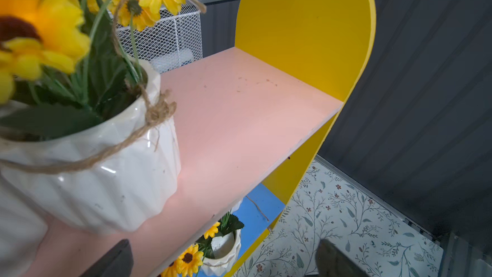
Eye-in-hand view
> How far away from the fingertips is the sunflower pot at x=227, y=245? A rough figure will do. Say it as you would aloud.
Two hundred forty-three millimetres
> Which way should you move, and how far in each direction, so you point directly at the twine at x=160, y=112? A rough figure will do. Say it as you would aloud.
Left by thirty-four millimetres, then up by fifty-five millimetres
> How far to the side of the end effector does the blue board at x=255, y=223 lie? A rough figure will do. Say it as you would aloud.
Right by sixty-nine millimetres
> In gripper-forward terms, how far away is the twine at x=160, y=112 from the tips? A rough figure will do. Say it as you would aloud.
Thirty-seven millimetres
